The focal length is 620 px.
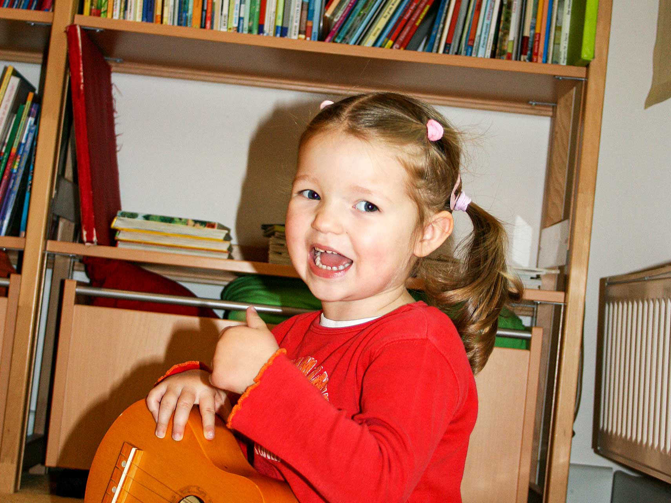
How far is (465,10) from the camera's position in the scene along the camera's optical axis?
1.34 metres

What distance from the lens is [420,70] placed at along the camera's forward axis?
4.35 ft

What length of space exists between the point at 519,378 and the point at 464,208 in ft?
1.56

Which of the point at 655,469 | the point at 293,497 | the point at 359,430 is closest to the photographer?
the point at 359,430

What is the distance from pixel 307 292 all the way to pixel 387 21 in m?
0.61

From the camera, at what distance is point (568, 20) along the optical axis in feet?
4.31

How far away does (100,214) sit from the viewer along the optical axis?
1.27 m

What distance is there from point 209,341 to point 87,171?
1.36 ft

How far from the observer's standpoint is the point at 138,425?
0.72m

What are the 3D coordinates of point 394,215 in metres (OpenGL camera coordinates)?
(0.07, 0.04, -0.72)

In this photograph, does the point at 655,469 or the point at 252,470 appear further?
the point at 655,469

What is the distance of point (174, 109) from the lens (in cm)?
163

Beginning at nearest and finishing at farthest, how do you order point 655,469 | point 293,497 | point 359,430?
point 359,430
point 293,497
point 655,469

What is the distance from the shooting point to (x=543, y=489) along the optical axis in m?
1.19

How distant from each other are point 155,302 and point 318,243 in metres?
0.66

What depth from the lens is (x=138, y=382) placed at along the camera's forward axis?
46.6 inches

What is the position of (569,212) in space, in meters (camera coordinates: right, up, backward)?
(0.48, 0.08, -1.27)

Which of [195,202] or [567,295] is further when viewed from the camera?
[195,202]

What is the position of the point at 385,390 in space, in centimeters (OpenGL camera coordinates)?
(5, -13, -59)

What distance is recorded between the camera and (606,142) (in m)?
1.58

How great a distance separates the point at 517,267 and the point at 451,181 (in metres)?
0.54

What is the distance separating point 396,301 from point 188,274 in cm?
81

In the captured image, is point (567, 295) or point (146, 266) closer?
point (567, 295)
